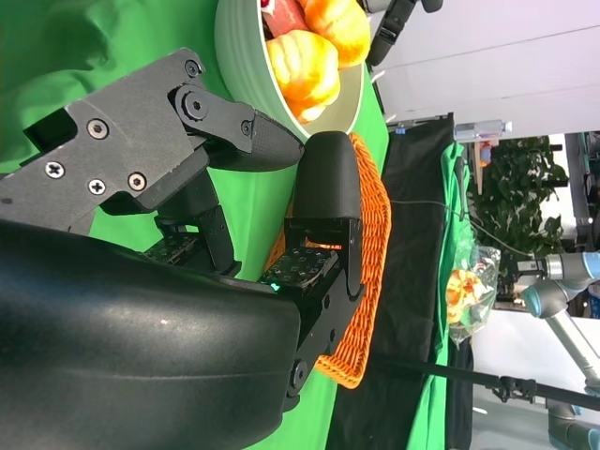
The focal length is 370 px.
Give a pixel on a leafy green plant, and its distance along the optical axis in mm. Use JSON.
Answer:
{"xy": [510, 179], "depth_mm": 4072}

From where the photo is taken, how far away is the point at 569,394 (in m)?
0.685

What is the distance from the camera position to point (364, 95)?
72.2cm

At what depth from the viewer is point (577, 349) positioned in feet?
4.245

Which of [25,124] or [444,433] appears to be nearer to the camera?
[25,124]

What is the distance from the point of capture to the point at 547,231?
12.355ft

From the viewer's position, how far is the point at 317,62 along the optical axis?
12.68 inches

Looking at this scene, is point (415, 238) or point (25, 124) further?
point (415, 238)

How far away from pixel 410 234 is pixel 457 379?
41.1cm

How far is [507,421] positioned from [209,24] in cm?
155.8

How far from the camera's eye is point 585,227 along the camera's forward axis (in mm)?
4260

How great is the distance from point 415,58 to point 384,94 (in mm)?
351

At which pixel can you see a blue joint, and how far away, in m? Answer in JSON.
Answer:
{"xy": [532, 301], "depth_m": 1.352}

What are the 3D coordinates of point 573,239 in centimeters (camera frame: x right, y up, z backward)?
(313.1, -17.9, -421.8)

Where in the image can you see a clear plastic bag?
[464, 292]

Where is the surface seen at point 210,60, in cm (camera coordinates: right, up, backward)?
(-9.4, 16.1, -35.4)

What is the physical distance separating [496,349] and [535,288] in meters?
0.462

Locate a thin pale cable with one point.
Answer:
[422, 202]

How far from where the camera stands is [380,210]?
57.0cm

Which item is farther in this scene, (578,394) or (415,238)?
(415,238)

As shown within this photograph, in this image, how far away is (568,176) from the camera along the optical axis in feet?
13.675
